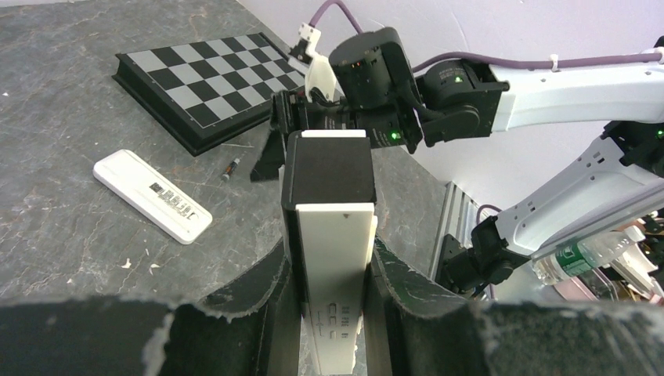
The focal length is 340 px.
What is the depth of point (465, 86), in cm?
32.2
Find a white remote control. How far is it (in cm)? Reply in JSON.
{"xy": [123, 171], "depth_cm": 36.8}
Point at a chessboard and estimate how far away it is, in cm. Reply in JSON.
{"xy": [203, 84], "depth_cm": 49.4}
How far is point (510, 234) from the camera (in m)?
0.512
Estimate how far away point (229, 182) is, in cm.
46.7
